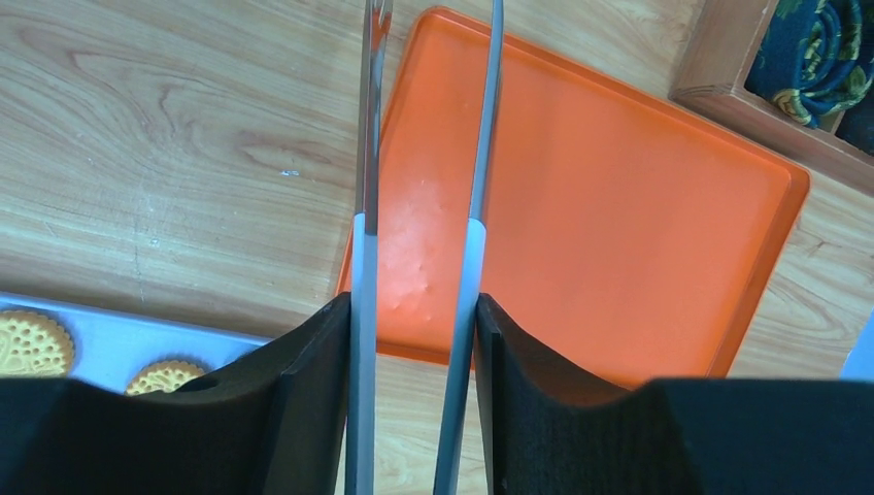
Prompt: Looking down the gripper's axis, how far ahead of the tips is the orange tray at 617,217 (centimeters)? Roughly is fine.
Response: Approx. 13 cm.

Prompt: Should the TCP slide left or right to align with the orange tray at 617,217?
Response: I'm going with right.

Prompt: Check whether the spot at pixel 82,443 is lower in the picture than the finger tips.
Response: Yes.

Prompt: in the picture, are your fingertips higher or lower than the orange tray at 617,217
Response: In the picture, the fingertips appear lower than the orange tray at 617,217.

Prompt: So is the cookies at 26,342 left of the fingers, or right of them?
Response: Looks like left.

